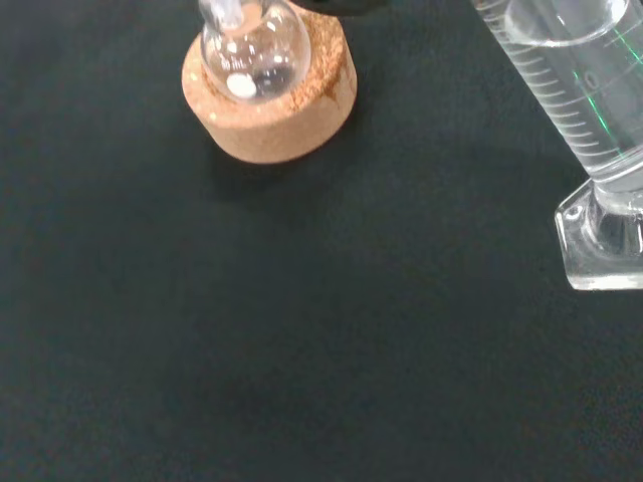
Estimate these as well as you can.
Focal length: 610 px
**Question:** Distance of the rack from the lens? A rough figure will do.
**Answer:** No rack in this image

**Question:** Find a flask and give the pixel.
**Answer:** (x=255, y=52)

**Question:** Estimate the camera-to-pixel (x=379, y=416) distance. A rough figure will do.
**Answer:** 0.23 metres

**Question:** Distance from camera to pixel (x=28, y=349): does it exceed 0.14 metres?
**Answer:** Yep

